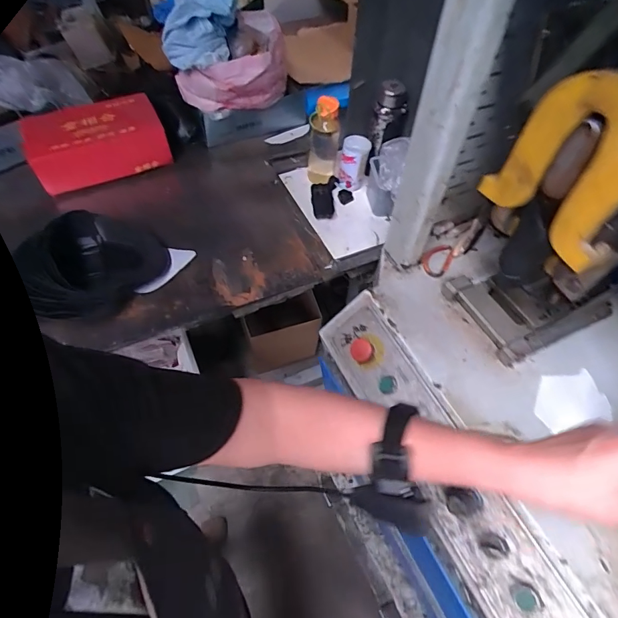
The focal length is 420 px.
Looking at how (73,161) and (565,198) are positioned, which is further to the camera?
(73,161)

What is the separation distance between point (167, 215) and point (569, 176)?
0.839m

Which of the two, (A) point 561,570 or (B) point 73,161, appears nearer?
(A) point 561,570

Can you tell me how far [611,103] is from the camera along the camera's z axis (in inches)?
15.09

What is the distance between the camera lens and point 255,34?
100.4 cm

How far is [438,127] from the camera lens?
0.559 meters

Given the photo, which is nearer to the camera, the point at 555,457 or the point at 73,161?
the point at 555,457

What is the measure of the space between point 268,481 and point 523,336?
1020mm

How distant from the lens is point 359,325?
730 millimetres

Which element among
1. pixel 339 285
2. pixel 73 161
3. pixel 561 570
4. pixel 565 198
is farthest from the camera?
pixel 339 285

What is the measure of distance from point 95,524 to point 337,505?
1159mm

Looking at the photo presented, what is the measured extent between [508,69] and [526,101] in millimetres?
150

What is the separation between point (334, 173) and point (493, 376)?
603mm

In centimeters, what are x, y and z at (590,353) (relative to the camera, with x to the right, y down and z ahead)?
(45.5, 7.2, 68.1)

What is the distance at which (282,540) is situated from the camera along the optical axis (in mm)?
1365

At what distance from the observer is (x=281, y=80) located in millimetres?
1023

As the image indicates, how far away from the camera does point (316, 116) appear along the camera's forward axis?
2.948 feet

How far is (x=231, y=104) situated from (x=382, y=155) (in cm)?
39.5

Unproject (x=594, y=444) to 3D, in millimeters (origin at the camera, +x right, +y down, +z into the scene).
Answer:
(208, 99, 308)

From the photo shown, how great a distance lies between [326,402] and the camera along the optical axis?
0.384 m

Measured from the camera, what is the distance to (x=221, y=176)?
1042mm

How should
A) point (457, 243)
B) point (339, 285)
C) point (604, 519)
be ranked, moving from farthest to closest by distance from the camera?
point (339, 285) > point (457, 243) > point (604, 519)

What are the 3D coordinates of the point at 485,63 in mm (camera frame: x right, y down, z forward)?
(207, -287, 493)
